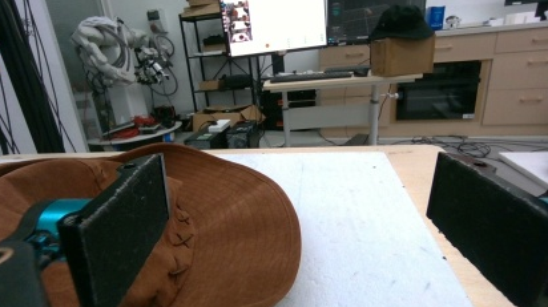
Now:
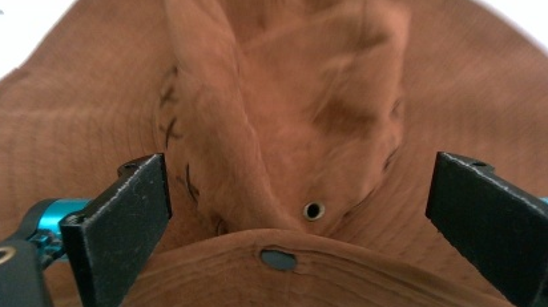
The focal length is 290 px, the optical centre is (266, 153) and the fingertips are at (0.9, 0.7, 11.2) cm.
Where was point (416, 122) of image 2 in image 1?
[203, 246]
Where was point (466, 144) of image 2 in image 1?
[234, 245]
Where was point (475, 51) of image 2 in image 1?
[238, 194]
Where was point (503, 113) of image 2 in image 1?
[254, 218]
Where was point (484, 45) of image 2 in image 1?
[243, 190]
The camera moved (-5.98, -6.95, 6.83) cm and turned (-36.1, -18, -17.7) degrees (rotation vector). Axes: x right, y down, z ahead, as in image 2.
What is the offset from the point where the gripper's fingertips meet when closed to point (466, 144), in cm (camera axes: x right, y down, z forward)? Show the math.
Match in image 1: (234, 245)
Lens distortion: small
Corrected for the turn = (234, 245) rotated by (36.1, 18, 17.7) degrees = (330, 58)
Shift in x = 330 - 466 = -136 px
Pixels from centre = 330 - 266 = 64 px
Depth = (focal length × move right - pixels from centre × move ahead) / shift = (290 × (-5.98) - 64 × 6.83) / (-136) = (-1734.2 - 437.12) / (-136) = -2171.32 / (-136) = 16.0 cm
Right of the camera = (x - centre x) × depth / focal length = (466 - 266) × 16.0 / 290 = 11.0 cm
Down from the camera = (y - centre y) × depth / focal length = (144 - 153) × 16.0 / 290 = -0.5 cm
From the fingertips = (right, down, depth) - fingertips = (11.0, -0.5, 16.0) - (0.9, 0.7, 11.2) = (10.1, -1.2, 4.8) cm
If I closed now, would that point be between the fingertips? no
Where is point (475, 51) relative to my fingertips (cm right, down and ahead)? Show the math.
Match in image 1: (238, 194)
Lens distortion: small
Corrected for the turn = (238, 194) rotated by (36.1, 18, 17.7) degrees = (354, 2)
Shift in x = 354 - 475 = -121 px
Pixels from centre = 354 - 266 = 88 px
Depth = (focal length × move right - pixels from centre × move ahead) / shift = (290 × (-5.98) - 88 × 6.83) / (-121) = (-1734.2 - 601.04) / (-121) = -2335.24 / (-121) = 19.3 cm
Right of the camera = (x - centre x) × depth / focal length = (475 - 266) × 19.3 / 290 = 13.9 cm
Down from the camera = (y - centre y) × depth / focal length = (51 - 153) × 19.3 / 290 = -6.8 cm
From the fingertips = (right, down, depth) - fingertips = (13.9, -6.8, 19.3) - (0.9, 0.7, 11.2) = (13.0, -7.5, 8.1) cm
If I closed now, would that point be between the fingertips? no
